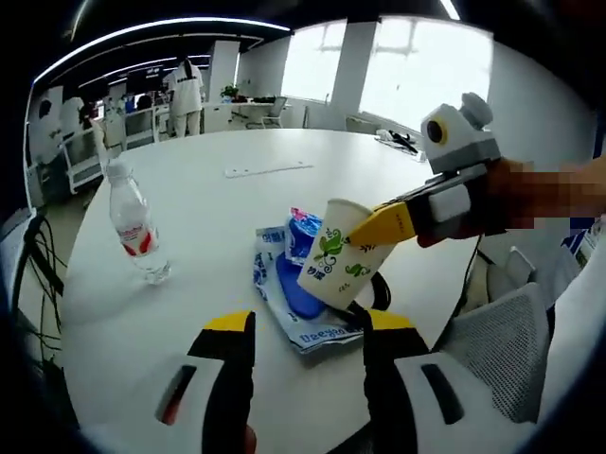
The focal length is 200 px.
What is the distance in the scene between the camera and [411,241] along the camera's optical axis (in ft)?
1.329

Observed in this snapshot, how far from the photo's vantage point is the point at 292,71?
3.461m

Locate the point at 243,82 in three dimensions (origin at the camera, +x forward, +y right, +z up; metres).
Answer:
(4.822, -2.039, 4.460)

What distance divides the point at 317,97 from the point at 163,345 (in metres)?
4.022

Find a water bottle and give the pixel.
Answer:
(134,233)

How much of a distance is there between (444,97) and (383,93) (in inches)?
36.20

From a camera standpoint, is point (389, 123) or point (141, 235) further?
point (389, 123)

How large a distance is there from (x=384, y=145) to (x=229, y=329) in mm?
1510

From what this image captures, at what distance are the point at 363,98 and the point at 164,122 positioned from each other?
3046 mm

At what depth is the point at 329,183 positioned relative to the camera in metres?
0.567

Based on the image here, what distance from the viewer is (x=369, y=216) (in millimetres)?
150

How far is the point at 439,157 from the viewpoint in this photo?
16.3 cm

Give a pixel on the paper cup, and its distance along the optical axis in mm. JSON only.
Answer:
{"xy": [342, 266], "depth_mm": 153}

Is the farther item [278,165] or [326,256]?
[278,165]

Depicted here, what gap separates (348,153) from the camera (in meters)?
0.874

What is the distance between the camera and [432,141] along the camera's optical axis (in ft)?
0.523

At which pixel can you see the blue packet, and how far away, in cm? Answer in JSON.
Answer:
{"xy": [302, 236], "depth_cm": 28.9}

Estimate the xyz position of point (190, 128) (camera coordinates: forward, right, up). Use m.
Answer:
(2.137, -1.611, 1.328)

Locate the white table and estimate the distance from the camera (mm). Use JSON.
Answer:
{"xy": [189, 218], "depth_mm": 343}

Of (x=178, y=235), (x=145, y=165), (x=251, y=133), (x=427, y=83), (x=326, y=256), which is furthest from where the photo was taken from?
(x=427, y=83)

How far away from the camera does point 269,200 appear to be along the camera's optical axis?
438mm
